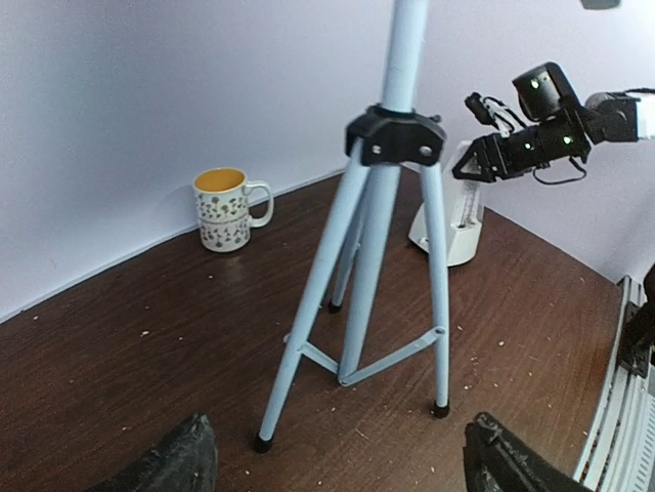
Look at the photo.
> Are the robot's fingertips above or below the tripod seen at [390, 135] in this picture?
The robot's fingertips appear below the tripod seen at [390, 135] in the picture.
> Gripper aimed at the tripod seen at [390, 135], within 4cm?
No
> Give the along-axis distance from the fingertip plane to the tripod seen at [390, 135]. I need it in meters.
Roughly 0.134m ahead of the tips.
